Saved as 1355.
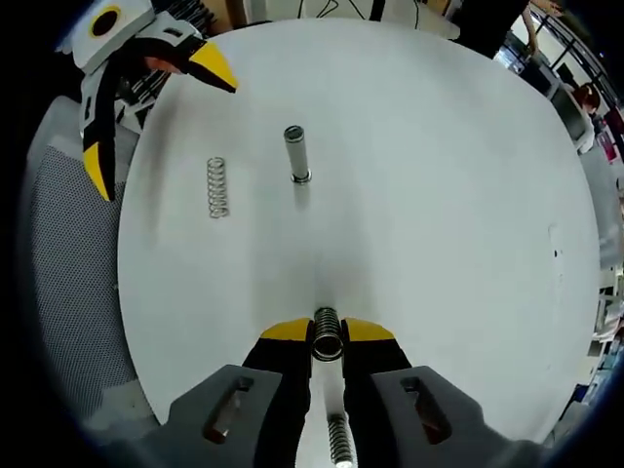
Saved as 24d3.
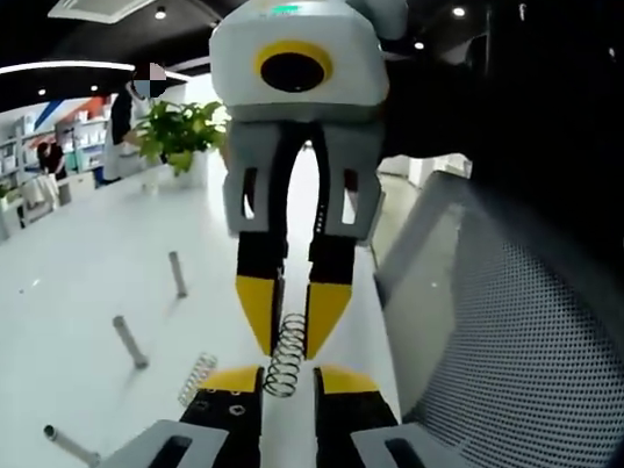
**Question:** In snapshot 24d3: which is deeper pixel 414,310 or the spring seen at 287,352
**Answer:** pixel 414,310

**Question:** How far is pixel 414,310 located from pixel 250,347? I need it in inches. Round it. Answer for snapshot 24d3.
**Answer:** 7 in

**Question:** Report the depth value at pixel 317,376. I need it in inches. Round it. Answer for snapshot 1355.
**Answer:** 5 in

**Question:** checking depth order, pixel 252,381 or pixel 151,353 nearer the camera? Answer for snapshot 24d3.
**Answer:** pixel 252,381

